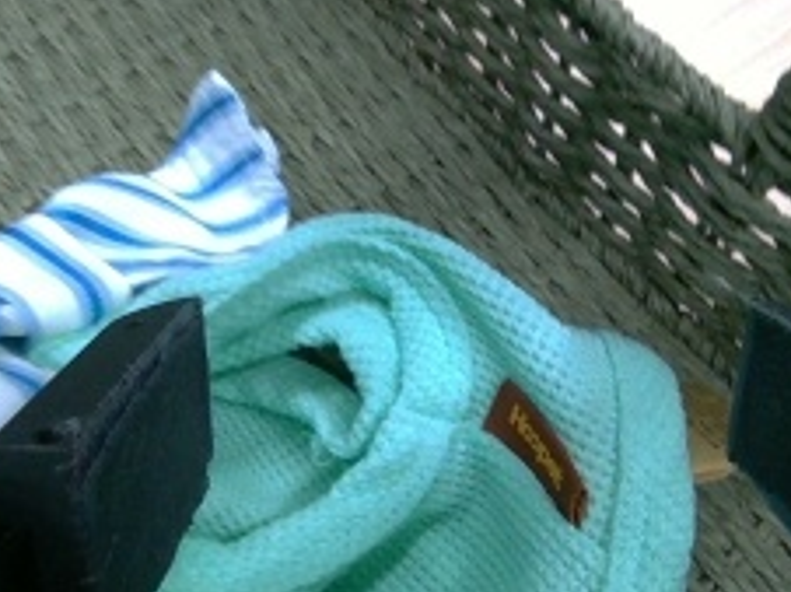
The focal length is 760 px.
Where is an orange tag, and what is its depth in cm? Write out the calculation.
Location: (516, 425)
Endpoints: (495, 402), (587, 503)
Span in the image = sqrt((587 - 495)^2 + (503 - 402)^2) = 137 px
True span ≈ 2.5 cm
Distance = focal length * true span / span in the image = 760 * 2.5 / 137 = 13.9 cm
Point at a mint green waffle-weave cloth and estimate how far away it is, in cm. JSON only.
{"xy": [386, 586], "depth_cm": 14.7}
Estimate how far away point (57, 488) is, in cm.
6.5
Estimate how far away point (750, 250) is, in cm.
15.0
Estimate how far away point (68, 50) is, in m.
0.22
